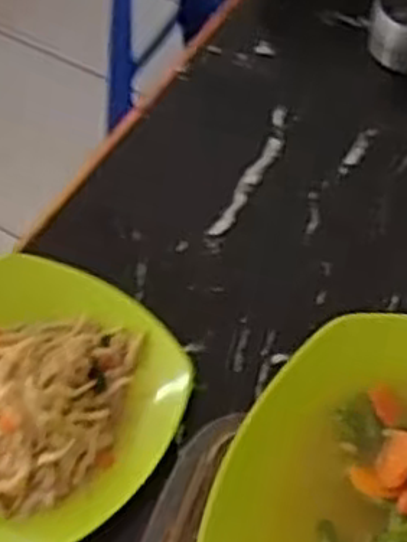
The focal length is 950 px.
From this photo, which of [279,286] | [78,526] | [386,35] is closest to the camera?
[78,526]

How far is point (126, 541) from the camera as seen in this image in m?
0.649

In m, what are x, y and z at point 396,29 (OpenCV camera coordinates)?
(0.165, -0.205, 0.863)

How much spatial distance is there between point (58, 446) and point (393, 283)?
296 mm

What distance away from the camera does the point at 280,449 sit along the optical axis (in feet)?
1.519

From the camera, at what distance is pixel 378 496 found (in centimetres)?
44.8

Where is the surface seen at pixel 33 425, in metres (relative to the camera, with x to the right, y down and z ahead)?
(-0.118, 0.108, 0.650)

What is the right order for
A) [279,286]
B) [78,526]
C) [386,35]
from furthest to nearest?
1. [386,35]
2. [279,286]
3. [78,526]

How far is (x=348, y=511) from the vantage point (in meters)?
0.454

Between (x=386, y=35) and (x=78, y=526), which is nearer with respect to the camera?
(x=78, y=526)

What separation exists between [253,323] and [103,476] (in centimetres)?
17.1

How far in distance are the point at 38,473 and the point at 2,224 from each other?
124.8 centimetres

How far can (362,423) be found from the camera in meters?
0.464

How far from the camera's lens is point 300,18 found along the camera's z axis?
3.108 feet

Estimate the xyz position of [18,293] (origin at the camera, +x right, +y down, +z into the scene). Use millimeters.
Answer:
(-143, 17, 733)

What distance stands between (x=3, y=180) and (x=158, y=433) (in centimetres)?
127.8

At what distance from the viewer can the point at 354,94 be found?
0.887m

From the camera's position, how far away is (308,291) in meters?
0.758

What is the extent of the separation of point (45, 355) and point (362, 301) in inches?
9.81

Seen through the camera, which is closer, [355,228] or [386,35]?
[355,228]

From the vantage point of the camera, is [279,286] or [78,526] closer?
[78,526]

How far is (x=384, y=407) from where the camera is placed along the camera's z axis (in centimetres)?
46.8

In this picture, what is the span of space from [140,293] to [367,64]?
0.323 meters
